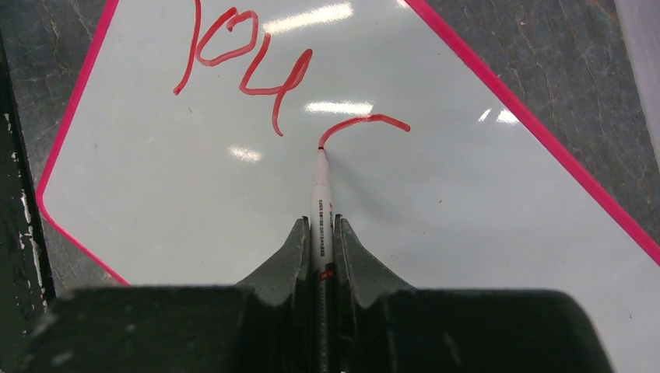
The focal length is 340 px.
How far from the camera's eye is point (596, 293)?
0.579ft

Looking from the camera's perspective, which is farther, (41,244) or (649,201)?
(649,201)

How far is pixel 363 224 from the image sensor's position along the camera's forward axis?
19.6 cm

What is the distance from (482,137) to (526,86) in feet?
1.03

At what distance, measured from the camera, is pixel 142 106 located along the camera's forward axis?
0.20 m

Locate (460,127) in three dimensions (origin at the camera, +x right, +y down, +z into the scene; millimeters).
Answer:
(64, -29, 162)

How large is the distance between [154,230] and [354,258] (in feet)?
0.66

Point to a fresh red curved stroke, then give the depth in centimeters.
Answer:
[377, 118], 17.0 centimeters

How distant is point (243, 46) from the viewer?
172 mm

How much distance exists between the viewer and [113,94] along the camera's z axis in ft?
0.67

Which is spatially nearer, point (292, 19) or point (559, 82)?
point (292, 19)

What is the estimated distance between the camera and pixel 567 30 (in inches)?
16.85

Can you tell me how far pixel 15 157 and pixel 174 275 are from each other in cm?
18.7

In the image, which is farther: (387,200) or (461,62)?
(387,200)

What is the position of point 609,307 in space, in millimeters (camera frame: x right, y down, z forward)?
(150, 64, 178)

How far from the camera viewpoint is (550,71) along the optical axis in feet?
1.37

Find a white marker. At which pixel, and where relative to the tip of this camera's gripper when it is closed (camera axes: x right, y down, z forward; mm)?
[321,203], offset (-2, -10, -3)

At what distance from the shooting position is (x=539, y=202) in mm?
166

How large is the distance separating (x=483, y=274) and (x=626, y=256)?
66mm
